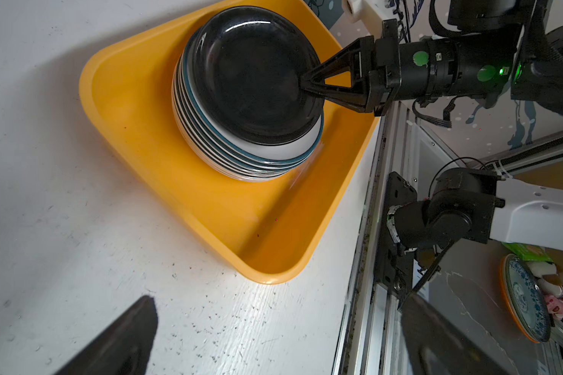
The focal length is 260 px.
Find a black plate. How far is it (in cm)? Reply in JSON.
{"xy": [251, 55], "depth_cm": 30.0}
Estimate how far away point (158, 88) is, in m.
0.29
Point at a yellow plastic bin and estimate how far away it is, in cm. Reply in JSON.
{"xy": [261, 222], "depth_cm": 30.8}
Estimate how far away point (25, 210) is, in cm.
20.5
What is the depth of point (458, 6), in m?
0.22
